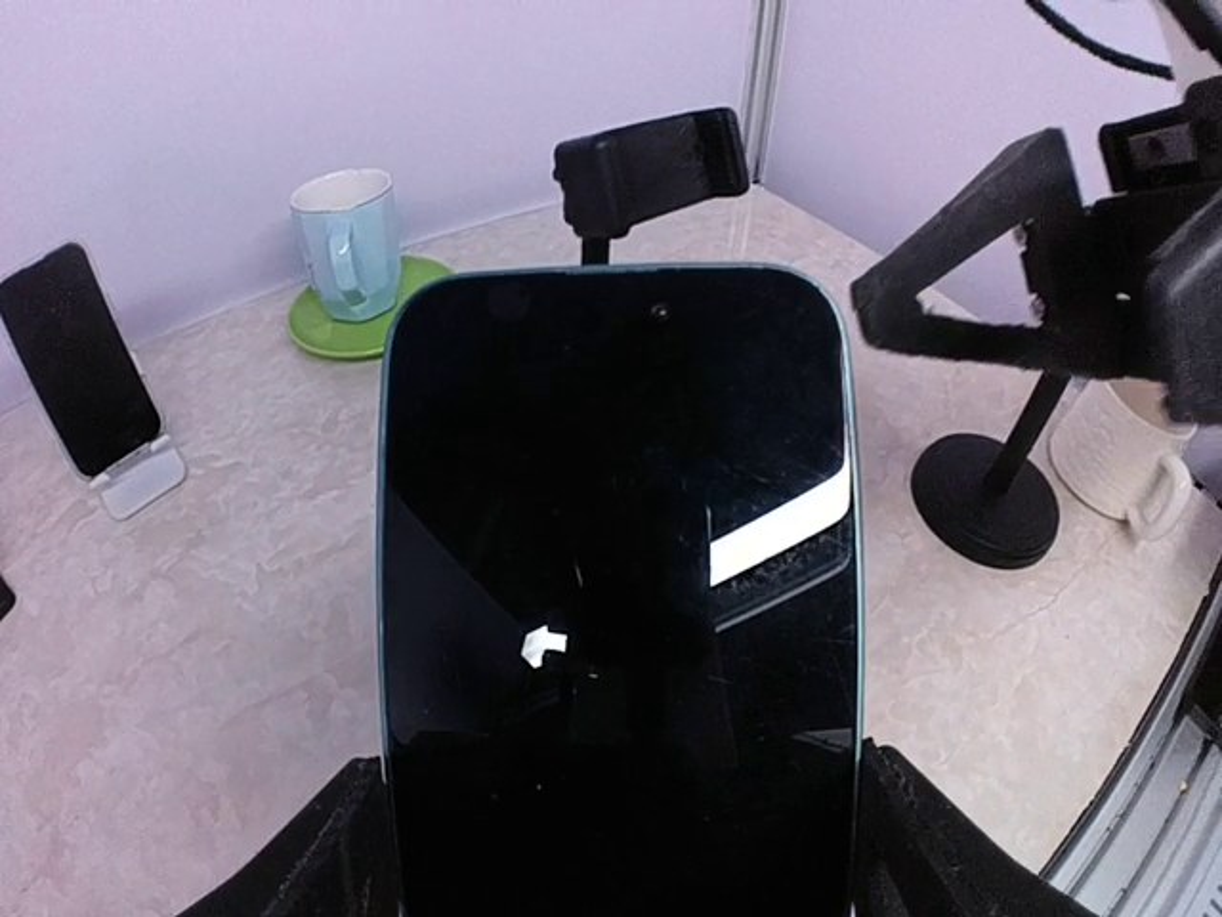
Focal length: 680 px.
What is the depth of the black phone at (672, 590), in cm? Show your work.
True size ≈ 6.9 cm
Endpoints: (380, 592), (860, 589)
Apparent size = √((860 − 380)² + (592 − 589)²) = 480 px
Depth = focal length × true size / apparent size = 680 × 6.9 / 480 = 9.8 cm
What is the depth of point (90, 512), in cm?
37.8
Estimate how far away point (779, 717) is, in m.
0.09
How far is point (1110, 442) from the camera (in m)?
0.38
